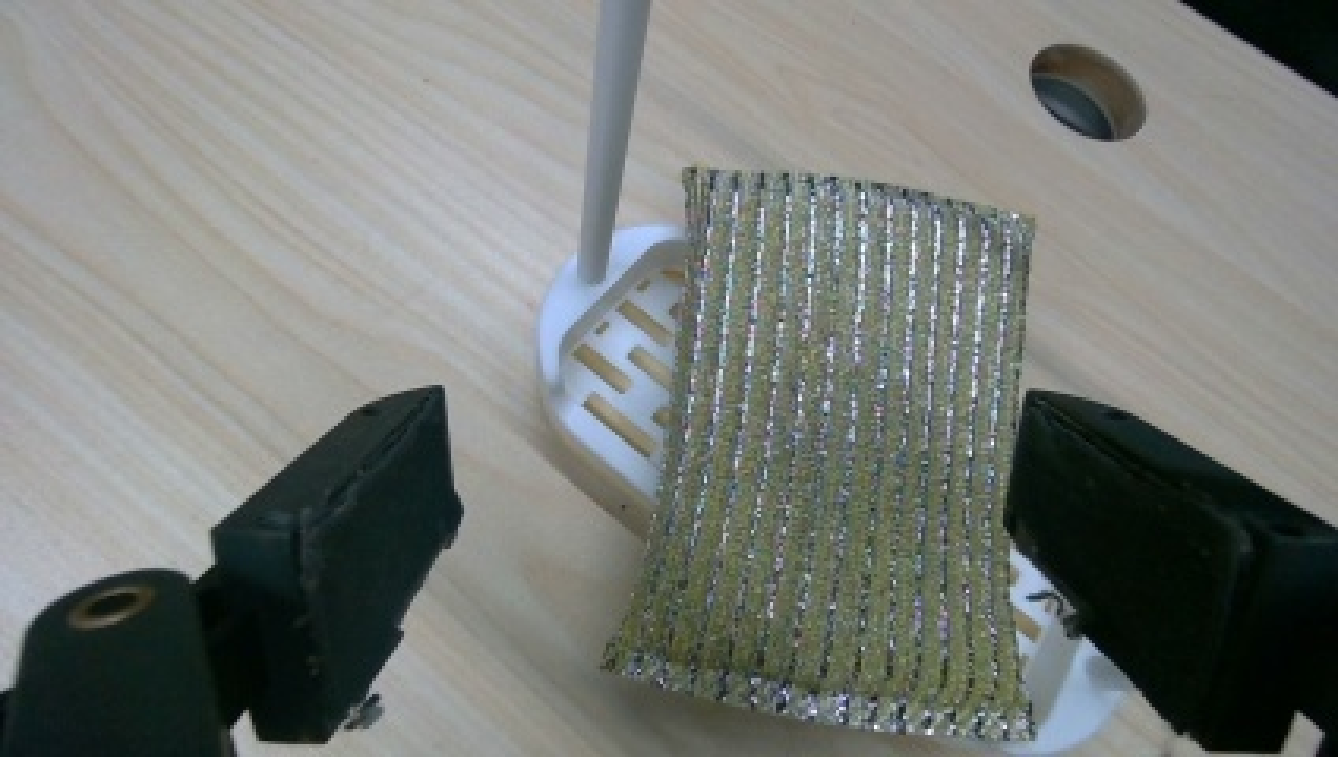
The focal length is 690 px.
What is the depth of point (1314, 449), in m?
0.22
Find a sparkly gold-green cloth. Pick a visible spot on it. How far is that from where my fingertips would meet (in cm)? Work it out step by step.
Where the fingertips would meet: pixel (722, 418), depth ≈ 11.2 cm
Sparkly gold-green cloth: pixel (818, 613), depth ≈ 14.6 cm
Ahead = object depth − fingertip depth = 14.6 − 11.2 = 3.4 cm
Right of the fingertips ≈ 2.3 cm
Down from the fingertips ≈ 4.4 cm
Straight-line distance = √(ahead² + right² + down²) = √(3.4² + 2.3² + 4.4²) = 6.0 cm
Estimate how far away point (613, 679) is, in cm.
16.8
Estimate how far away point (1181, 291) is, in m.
0.24
